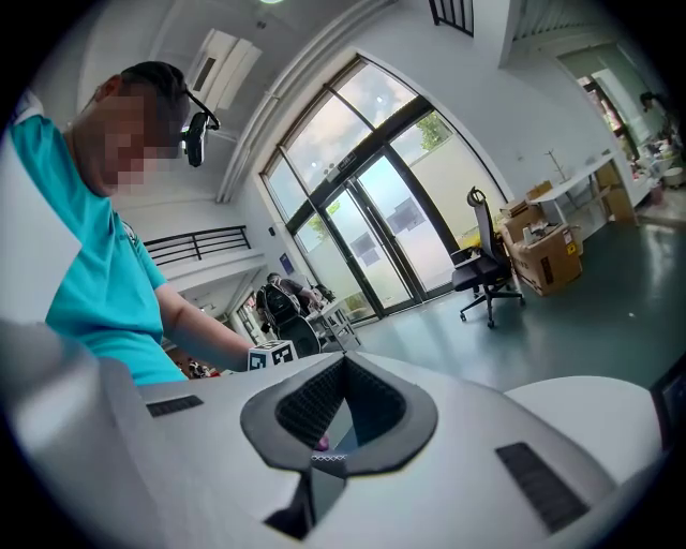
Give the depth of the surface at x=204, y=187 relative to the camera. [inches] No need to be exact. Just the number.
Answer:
142
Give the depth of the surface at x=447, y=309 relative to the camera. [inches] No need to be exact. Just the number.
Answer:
74
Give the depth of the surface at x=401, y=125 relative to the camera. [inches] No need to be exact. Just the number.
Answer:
75
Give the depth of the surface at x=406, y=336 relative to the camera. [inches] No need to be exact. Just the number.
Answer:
75
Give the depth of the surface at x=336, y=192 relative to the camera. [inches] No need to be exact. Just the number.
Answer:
110
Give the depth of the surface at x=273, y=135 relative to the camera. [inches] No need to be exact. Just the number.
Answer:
116
